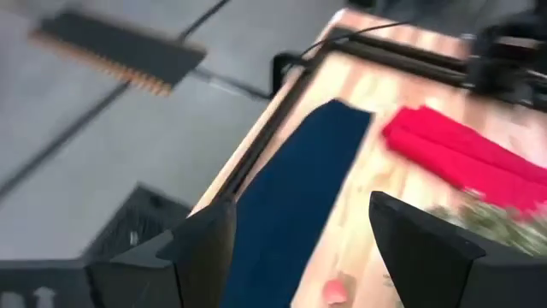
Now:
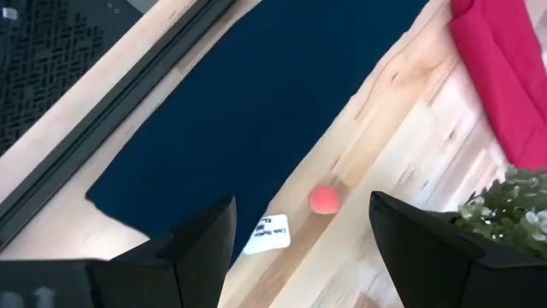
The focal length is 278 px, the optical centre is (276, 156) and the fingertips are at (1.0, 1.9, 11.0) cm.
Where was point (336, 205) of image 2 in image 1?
[347, 295]
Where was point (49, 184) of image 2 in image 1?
out of view
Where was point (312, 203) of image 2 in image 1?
[325, 296]
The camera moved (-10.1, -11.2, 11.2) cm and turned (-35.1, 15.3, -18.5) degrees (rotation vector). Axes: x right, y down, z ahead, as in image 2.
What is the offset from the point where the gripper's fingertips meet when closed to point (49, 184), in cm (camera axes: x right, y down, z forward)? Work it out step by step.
In image 1: out of view, so can't triangulate
Depth ≈ 21.4 cm
Right of the camera ≈ -17.8 cm
Down from the camera ≈ 2.1 cm
Offset = (right, down, depth) - fingertips = (-17.8, 2.1, 21.4) - (1.0, 1.9, 11.0) = (-18.8, 0.2, 10.4) cm
Between the fingers? no
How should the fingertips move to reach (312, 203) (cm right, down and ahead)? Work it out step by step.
In image 1: (325, 296)
Lens distortion: small
Without the rotation = (325, 296) rotated by (35.1, -15.3, 18.5) degrees = (232, 113)
Parallax in y = 113 - 203 = -90 px
Pixels from centre = 113 - 156 = -43 px
Depth = (focal length × move down - pixels from centre × move ahead) / parallax = (278 × (-11.2) - (-43) × 11.2) / (-90) = (-3113.6 - (-481.6)) / (-90) = -2632 / (-90) = 29.2 cm
Right of the camera = (x - centre x) × depth / focal length = (312 - 276) × 29.2 / 278 = 3.8 cm
Down from the camera = (y - centre y) × depth / focal length = (203 - 156) × 29.2 / 278 = 4.9 cm
Offset = (right, down, depth) - fingertips = (3.8, 4.9, 29.2) - (1.0, 1.9, 11.0) = (2.8, 3.0, 18.2) cm
Between the fingers? no
